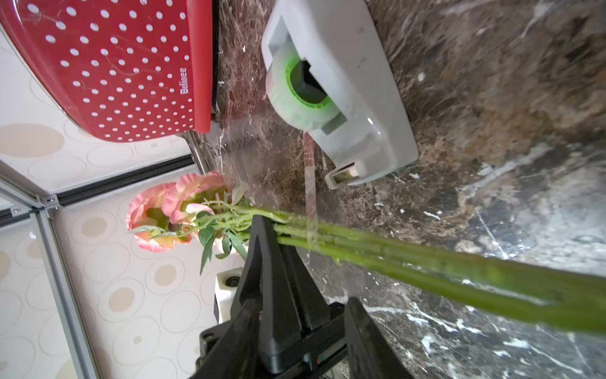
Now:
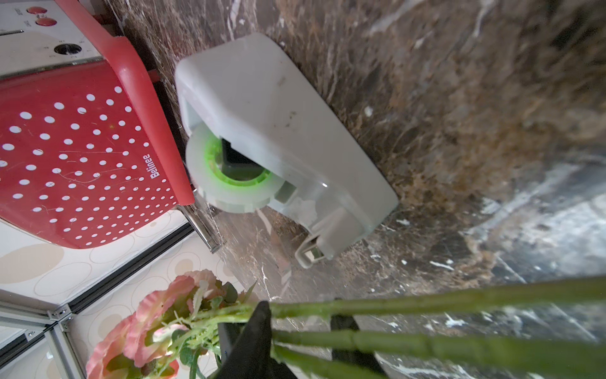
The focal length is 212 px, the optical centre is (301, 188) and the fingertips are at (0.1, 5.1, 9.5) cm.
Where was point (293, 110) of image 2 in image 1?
[364, 56]
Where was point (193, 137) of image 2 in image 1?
[277, 51]
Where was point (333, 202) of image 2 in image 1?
[372, 140]
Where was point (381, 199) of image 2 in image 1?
[408, 149]
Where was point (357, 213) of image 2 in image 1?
[388, 153]
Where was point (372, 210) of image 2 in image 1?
[399, 154]
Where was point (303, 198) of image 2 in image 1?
[348, 131]
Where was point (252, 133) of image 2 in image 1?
[333, 62]
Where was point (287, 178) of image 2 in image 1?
[343, 110]
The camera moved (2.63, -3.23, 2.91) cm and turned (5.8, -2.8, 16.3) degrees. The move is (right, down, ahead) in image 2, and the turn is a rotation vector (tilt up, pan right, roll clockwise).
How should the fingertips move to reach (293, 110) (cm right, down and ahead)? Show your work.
Match in image 1: (364, 56)
Lens distortion: small, but non-square pixels can throw off triangulation
Estimated depth ≈ 9.8 cm
Right of the camera ≈ -0.4 cm
Down from the camera ≈ -3.4 cm
Offset = (right, down, depth) - fingertips = (-0.4, -3.4, 9.8) - (0.1, 5.1, 9.5) = (-0.5, -8.5, 0.3) cm
Would closing now pinch that exact spot? no
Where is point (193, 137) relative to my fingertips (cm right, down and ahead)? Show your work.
Match in image 1: (277, 51)
Lens distortion: small
Without the rotation = (277, 51) rotated by (-5.8, 2.8, -16.3) degrees = (256, 90)
Parallax in x = 256 - 193 = 63 px
Pixels from centre = 256 - 301 = -45 px
Depth = (focal length · move right - pixels from centre · move ahead) / parallax = (212 · 2.63 - (-45) · 2.91) / 63 = (557.56 - (-130.95)) / 63 = 688.51 / 63 = 10.9 cm
Right of the camera = (x - centre x) · depth / focal length = (193 - 301) · 10.9 / 212 = -5.6 cm
Down from the camera = (y - centre y) · depth / focal length = (137 - 188) · 10.9 / 212 = -2.6 cm
Offset = (right, down, depth) - fingertips = (-5.6, -2.6, 10.9) - (0.1, 5.1, 9.5) = (-5.7, -7.7, 1.4) cm
Would closing now pinch that exact spot? no
